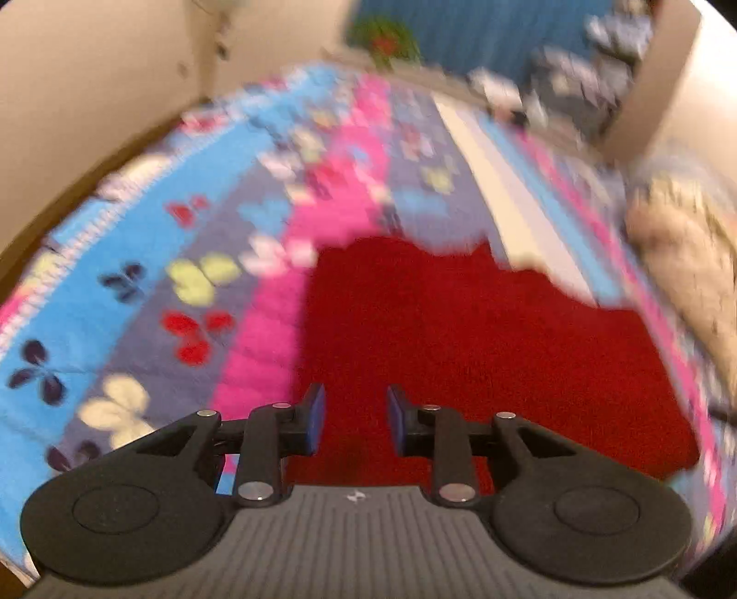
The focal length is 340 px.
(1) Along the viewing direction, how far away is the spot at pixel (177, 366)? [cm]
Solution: 24.1
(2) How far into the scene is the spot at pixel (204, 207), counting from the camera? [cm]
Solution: 38.5
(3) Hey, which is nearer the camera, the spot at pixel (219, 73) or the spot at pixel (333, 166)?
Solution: spot at pixel (333, 166)
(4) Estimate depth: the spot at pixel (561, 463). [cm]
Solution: 6.3
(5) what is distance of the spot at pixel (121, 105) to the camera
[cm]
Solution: 108.6
